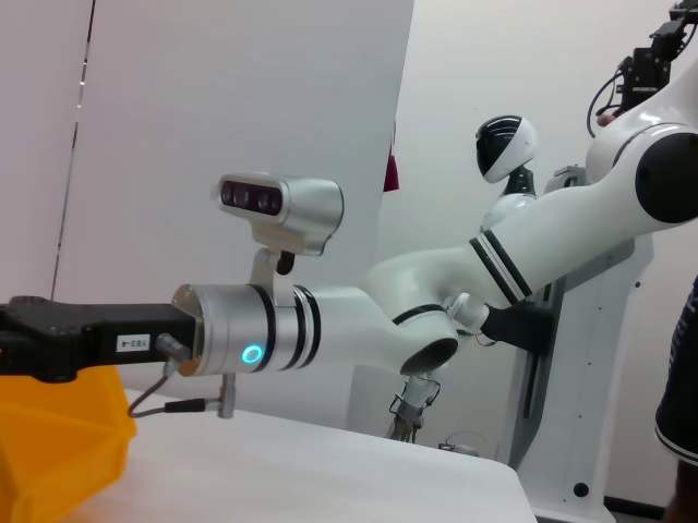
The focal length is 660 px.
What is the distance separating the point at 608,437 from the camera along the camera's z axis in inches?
76.88

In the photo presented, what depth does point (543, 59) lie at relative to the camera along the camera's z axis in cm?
251.3

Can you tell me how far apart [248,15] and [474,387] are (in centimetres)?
192.8

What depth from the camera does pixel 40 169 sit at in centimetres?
81.1

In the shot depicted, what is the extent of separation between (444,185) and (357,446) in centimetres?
184.8

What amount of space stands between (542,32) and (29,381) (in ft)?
7.928

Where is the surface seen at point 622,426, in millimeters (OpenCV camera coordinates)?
(1089, 632, 2605)

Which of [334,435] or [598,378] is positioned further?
[598,378]

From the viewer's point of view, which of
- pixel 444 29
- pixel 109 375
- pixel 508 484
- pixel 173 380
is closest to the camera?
pixel 109 375

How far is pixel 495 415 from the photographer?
2.480 m

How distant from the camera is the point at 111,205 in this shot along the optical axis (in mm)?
869

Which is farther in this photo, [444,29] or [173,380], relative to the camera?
[444,29]

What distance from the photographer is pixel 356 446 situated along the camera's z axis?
756 mm

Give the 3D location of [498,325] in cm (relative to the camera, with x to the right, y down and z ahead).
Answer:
(47.6, 18.5, 201.5)

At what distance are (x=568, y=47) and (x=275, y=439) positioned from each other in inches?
88.33

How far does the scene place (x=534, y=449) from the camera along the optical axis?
79.00 inches

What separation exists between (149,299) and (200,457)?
11.02 inches

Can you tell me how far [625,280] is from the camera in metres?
1.950

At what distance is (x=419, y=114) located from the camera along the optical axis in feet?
8.210

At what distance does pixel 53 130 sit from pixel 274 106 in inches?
10.71

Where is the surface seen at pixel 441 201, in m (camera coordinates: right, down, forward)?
(0.374, -0.238, 2.497)

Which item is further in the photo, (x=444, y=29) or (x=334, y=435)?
(x=444, y=29)

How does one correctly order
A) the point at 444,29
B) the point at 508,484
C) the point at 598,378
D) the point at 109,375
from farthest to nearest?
the point at 444,29
the point at 598,378
the point at 508,484
the point at 109,375
